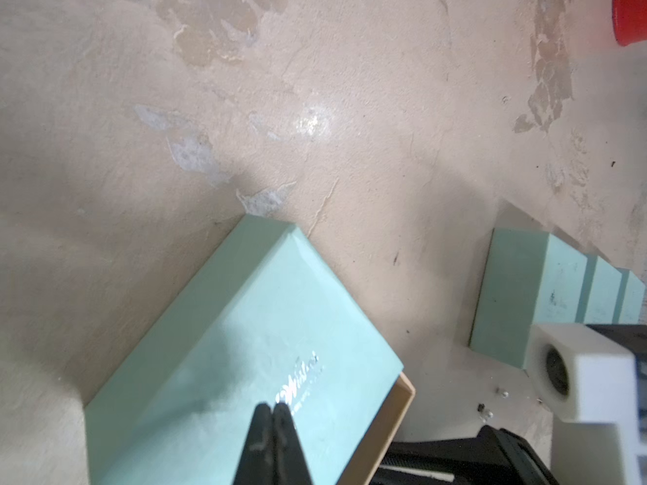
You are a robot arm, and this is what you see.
Guess how far the earrings @ (502,392) is from the lens. In cm, please.
=> 32.5 centimeters from the camera.
Guess how far the bench @ (73,148) is from the lens. In cm, please.
=> 9.0 centimeters from the camera.
Guess how far point (629,103) is from the lens. In cm, please.
=> 46.4 centimeters from the camera.
Guess how far point (260,469) is from the lens. In cm, please.
=> 7.0 centimeters from the camera.
